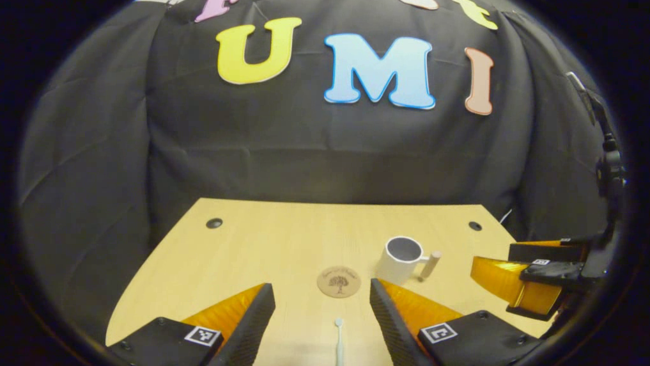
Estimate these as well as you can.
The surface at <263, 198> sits 27 in from the camera.
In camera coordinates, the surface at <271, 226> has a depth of 20 in.
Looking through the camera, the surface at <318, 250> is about 18 in away.
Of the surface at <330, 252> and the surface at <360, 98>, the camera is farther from the surface at <360, 98>.
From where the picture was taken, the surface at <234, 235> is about 18 in away.
